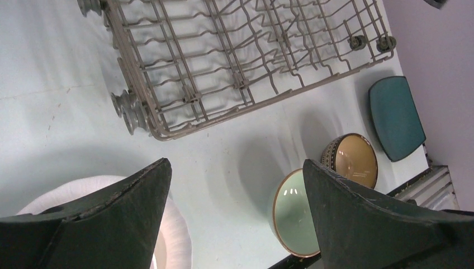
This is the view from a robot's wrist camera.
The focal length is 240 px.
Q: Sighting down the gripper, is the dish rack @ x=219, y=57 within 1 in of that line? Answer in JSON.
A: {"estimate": false}
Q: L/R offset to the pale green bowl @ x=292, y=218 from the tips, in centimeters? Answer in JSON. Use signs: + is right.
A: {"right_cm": 8.6}
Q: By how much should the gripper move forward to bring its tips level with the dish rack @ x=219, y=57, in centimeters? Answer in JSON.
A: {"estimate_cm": 25.0}
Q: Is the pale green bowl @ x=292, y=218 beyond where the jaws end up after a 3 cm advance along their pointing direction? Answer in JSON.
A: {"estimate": true}
